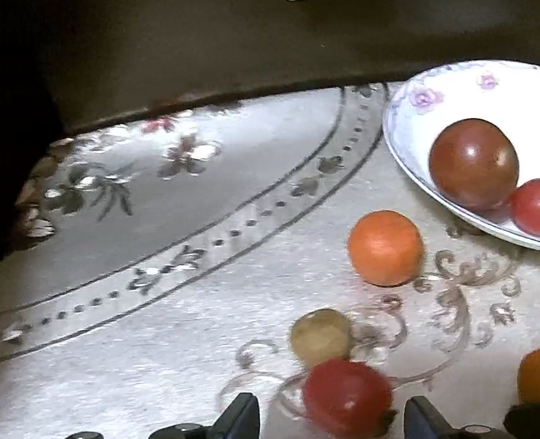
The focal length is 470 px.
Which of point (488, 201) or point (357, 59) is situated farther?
point (357, 59)

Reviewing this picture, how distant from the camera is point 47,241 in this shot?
26.9 cm

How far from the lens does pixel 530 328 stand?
0.182 metres

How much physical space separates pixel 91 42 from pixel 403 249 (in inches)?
9.86

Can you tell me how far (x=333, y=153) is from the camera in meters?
0.287

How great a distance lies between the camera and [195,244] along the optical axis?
248 millimetres

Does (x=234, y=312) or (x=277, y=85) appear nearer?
(x=234, y=312)

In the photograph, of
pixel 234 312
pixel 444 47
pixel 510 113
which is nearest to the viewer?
pixel 234 312

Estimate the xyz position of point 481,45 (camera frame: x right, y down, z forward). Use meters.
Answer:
(0.153, -0.138, 0.310)

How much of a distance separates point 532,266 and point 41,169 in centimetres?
33.2

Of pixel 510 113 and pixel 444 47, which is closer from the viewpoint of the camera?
pixel 510 113

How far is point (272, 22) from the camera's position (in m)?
0.299

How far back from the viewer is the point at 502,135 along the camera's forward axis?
0.183 m

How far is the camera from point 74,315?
0.224 meters

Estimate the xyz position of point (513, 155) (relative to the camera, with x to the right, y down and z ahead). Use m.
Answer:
(0.104, -0.031, 0.181)

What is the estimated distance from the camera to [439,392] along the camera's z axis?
0.169 meters

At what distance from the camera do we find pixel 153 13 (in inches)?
11.27

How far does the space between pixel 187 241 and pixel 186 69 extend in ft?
0.456

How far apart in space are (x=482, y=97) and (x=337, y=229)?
0.150 metres

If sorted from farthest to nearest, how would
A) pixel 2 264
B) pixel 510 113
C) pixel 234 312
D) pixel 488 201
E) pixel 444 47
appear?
pixel 444 47
pixel 510 113
pixel 2 264
pixel 234 312
pixel 488 201

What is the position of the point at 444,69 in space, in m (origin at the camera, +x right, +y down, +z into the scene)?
(0.115, -0.106, 0.291)

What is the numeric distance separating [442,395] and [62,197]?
0.861 ft

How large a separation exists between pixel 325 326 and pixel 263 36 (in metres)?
0.215
